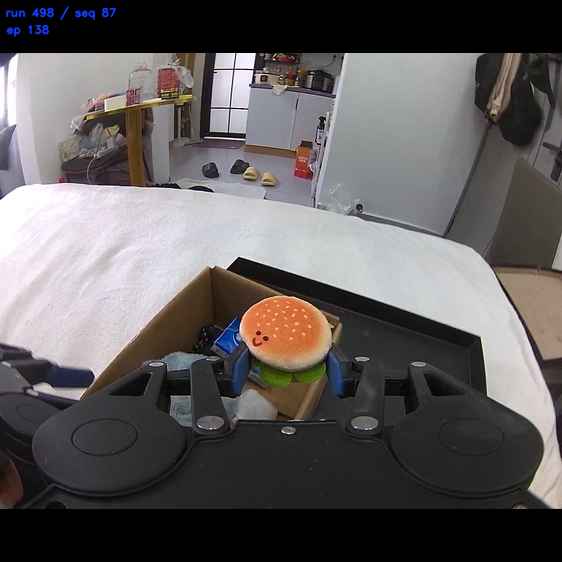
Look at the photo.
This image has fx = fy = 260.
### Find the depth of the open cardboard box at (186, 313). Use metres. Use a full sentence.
From the viewpoint of this photo, the open cardboard box at (186, 313) is 0.239m away.

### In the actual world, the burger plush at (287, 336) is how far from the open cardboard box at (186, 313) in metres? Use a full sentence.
A string stretched from the burger plush at (287, 336) to the open cardboard box at (186, 313) would measure 0.154m.

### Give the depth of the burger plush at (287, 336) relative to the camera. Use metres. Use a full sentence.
From the viewpoint of this photo, the burger plush at (287, 336) is 0.120m away.

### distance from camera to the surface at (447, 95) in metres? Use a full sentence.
From the lens, the surface at (447, 95) is about 0.910m away.

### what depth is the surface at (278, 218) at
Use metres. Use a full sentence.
In this image, the depth of the surface at (278, 218) is roughly 0.552m.

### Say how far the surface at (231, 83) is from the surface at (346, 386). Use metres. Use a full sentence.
Measured point to point, the surface at (231, 83) and the surface at (346, 386) are 3.116m apart.

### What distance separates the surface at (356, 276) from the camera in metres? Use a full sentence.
The surface at (356, 276) appears at a camera distance of 0.441m.

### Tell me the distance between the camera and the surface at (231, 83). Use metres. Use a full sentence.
The distance between the lens and the surface at (231, 83) is 2.184m.

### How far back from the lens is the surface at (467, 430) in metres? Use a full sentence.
From the viewpoint of this photo, the surface at (467, 430) is 0.045m away.

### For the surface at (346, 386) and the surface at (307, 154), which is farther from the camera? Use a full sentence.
Between the surface at (346, 386) and the surface at (307, 154), the greater distance from the camera belongs to the surface at (307, 154).

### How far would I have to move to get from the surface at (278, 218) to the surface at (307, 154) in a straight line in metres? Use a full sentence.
The 3D distance between the surface at (278, 218) and the surface at (307, 154) comes to 1.512m.

